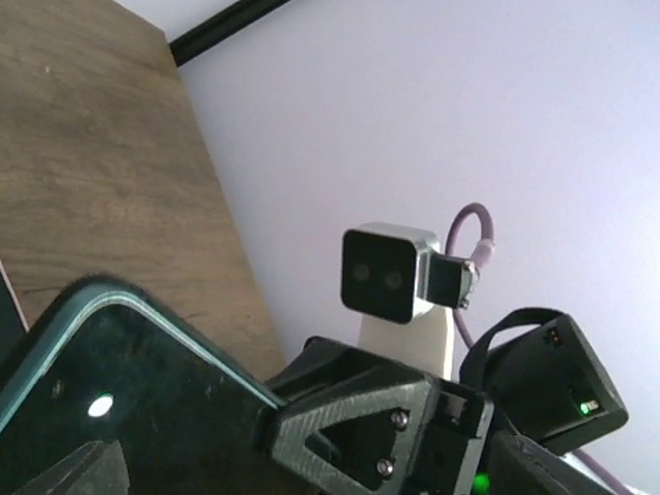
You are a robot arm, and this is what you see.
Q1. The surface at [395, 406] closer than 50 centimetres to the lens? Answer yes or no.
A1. Yes

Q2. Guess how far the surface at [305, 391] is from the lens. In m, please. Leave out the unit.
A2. 0.23

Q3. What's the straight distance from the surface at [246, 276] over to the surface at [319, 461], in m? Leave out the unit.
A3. 0.60

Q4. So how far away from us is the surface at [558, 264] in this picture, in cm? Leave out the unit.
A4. 75

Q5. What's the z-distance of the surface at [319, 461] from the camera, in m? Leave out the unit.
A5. 0.20

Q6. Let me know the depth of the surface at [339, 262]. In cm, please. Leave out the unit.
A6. 83

